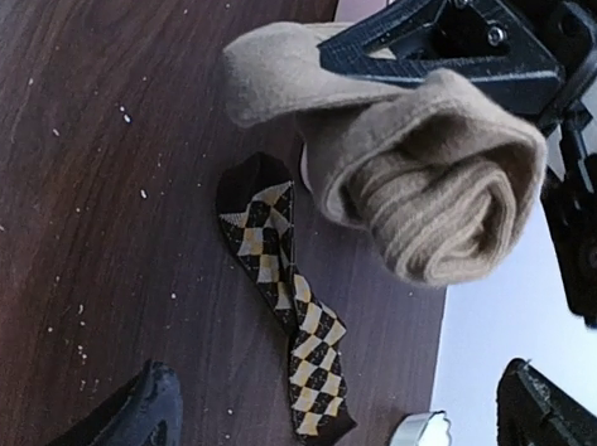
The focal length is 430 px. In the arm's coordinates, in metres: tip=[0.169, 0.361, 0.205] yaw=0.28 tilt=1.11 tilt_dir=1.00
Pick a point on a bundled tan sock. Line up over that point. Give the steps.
Bundled tan sock: pixel (429, 166)
Where the gripper would land: (51, 303)
Error right in the picture ≈ -0.015 m (measured parallel to the ground, though from here the point appears right of the landing spot)
Error up in the picture ≈ 0.048 m
Picture right, in the arm's axes = (cos(yaw), sin(yaw)) = (cos(0.28), sin(0.28)) = (0.961, 0.276)
Picture up, in the arm's axes = (-sin(yaw), cos(yaw)) = (-0.276, 0.961)
Move = error right * picture right + error up * picture up = -0.015 * (0.961, 0.276) + 0.048 * (-0.276, 0.961) = (-0.028, 0.042) m
Goal = tip + move = (0.169, 0.361) + (-0.028, 0.042) = (0.141, 0.403) m
Length of the move = sqrt((-0.028)^2 + 0.042^2) = 0.050 m
Lined up already (within 0.02 m)? 0.050 >= 0.02, so no
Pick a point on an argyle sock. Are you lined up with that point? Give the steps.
Argyle sock: pixel (255, 192)
Where the gripper would land: (51, 303)
Error right in the picture ≈ 0.148 m
Error up in the picture ≈ 0.082 m
Picture right, in the arm's axes = (cos(yaw), sin(yaw)) = (cos(0.28), sin(0.28)) = (0.961, 0.276)
Picture up, in the arm's axes = (-sin(yaw), cos(yaw)) = (-0.276, 0.961)
Move = error right * picture right + error up * picture up = 0.148 * (0.961, 0.276) + 0.082 * (-0.276, 0.961) = (0.120, 0.120) m
Goal = tip + move = (0.169, 0.361) + (0.120, 0.120) = (0.289, 0.481) m
Length of the move = sqrt(0.120^2 + 0.120^2) = 0.170 m
Lined up (within 0.02 m)? 0.170 >= 0.02, so no
